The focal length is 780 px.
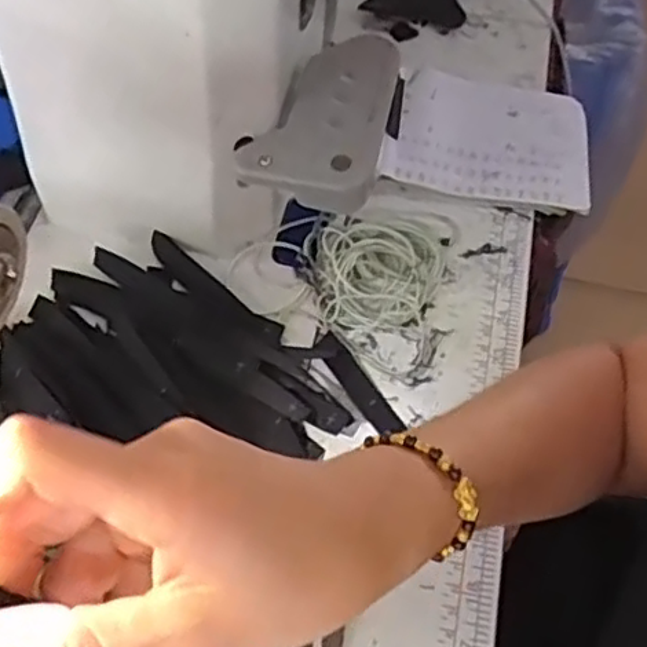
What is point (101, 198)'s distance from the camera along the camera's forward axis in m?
0.44

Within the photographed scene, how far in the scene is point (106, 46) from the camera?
35.6 cm

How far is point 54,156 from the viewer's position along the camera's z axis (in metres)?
0.42

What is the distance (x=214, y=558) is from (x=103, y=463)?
38mm

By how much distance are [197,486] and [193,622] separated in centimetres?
3.5

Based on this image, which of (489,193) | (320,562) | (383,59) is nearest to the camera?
(320,562)

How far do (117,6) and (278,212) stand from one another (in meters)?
0.16

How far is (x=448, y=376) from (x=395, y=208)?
0.12 m

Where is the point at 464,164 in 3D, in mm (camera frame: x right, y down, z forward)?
(91, -103, 493)

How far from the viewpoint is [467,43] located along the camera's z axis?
562 mm

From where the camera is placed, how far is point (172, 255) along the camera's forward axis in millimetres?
457

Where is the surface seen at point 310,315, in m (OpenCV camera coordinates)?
(-0.007, -0.005, 0.451)

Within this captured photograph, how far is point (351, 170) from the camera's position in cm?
38.2

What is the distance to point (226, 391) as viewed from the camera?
396 millimetres

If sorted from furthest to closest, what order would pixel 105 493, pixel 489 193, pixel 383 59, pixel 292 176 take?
pixel 489 193 > pixel 383 59 > pixel 292 176 > pixel 105 493

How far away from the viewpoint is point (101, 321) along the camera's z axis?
0.43 m

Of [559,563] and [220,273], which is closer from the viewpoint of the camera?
[559,563]

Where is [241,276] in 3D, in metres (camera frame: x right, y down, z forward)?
(-0.048, -0.028, 0.463)

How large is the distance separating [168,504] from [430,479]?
0.10 m

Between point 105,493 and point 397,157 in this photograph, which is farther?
point 397,157

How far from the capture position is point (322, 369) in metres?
0.43

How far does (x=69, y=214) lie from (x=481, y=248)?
9.55 inches

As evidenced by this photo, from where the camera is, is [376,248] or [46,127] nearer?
[46,127]
